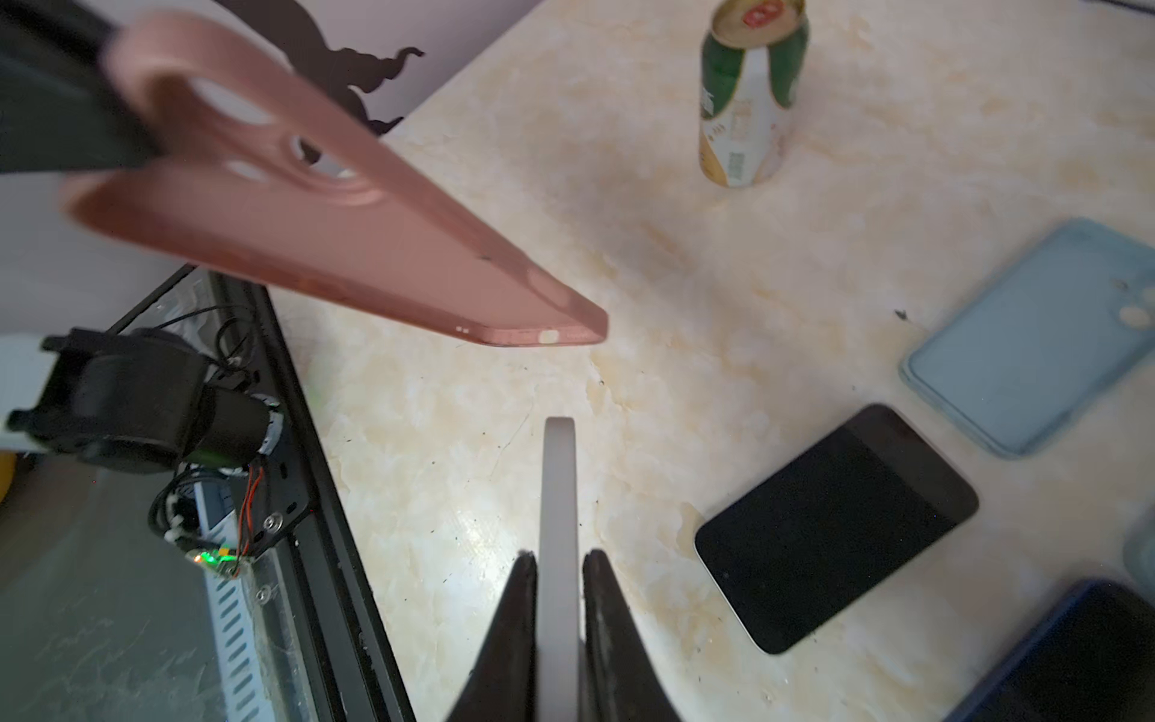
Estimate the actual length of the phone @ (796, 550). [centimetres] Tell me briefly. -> Approximately 14.4 cm.
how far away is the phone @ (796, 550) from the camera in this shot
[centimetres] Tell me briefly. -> Estimated at 23.5 cm.
